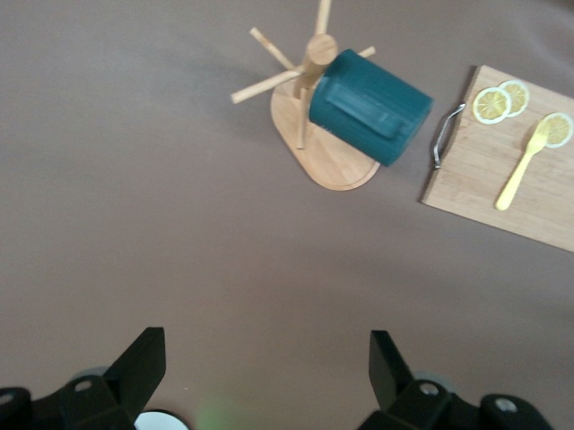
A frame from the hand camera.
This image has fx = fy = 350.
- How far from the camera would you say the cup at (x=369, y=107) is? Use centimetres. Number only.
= 30.1
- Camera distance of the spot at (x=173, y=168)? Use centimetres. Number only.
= 58.4
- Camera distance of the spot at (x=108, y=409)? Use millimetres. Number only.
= 94
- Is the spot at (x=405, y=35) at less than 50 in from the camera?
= yes
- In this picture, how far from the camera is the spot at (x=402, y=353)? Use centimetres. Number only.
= 68.3
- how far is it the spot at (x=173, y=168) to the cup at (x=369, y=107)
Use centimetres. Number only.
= 38.8
